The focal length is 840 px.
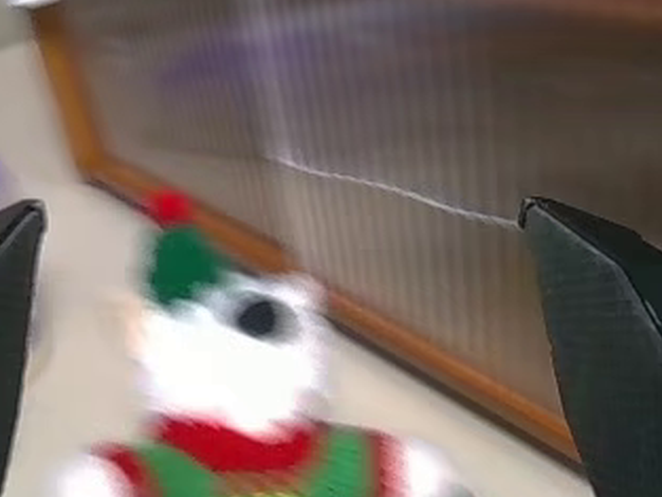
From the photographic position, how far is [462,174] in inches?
10.95

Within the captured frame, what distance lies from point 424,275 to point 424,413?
0.178 ft

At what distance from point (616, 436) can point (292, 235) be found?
28.1cm

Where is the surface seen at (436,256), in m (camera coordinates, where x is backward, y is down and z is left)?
(-0.305, 0.002, -0.037)

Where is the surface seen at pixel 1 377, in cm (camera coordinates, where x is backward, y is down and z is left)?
(-8.7, 1.4, 3.5)

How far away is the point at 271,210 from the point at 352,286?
0.05 metres

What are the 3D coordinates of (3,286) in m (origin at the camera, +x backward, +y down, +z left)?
(-0.089, 0.004, 0.036)

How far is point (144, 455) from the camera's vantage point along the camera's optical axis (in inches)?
9.29

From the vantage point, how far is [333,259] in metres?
0.35

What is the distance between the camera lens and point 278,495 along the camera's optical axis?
0.24 metres

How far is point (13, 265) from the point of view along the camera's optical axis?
3.66 inches

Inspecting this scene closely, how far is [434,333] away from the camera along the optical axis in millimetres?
327

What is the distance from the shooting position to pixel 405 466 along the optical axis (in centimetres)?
25.6

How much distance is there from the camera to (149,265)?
26.7 centimetres

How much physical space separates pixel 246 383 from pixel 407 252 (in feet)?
0.31

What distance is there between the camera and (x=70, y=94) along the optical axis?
48.6cm
